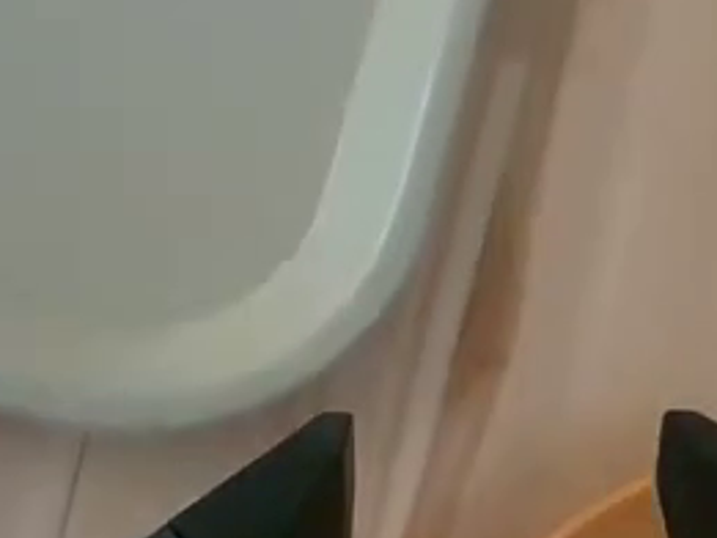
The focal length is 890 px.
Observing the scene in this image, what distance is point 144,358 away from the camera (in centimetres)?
19.3

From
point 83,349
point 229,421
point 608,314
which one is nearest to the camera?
point 83,349

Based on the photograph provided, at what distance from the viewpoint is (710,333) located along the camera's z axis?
0.26 meters

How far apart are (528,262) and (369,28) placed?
0.244ft

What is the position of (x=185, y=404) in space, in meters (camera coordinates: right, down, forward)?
(-0.036, 0.029, 0.193)

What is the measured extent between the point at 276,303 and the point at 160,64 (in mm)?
62

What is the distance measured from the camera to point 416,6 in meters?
0.23

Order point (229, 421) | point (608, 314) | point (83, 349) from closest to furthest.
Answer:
point (83, 349), point (229, 421), point (608, 314)

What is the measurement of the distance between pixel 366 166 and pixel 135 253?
0.06 meters

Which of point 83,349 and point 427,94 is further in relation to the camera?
point 427,94

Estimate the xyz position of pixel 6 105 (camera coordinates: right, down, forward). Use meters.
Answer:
(-0.077, -0.036, 0.204)

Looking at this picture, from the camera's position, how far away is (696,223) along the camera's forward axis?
25.7 cm

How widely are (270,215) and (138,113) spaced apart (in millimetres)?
38

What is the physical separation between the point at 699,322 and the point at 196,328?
146mm

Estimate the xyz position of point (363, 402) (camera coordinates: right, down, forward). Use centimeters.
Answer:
(0.2, 3.4, 22.5)

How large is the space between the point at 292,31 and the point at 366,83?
2.2 centimetres

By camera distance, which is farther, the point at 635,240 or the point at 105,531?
the point at 635,240

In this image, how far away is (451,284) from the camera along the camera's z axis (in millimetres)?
234

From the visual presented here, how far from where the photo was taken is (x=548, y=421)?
0.24 meters

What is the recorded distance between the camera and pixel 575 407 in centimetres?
24.2

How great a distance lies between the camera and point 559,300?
9.55 inches

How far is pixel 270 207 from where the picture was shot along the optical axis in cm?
21.9

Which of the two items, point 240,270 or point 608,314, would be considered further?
point 608,314
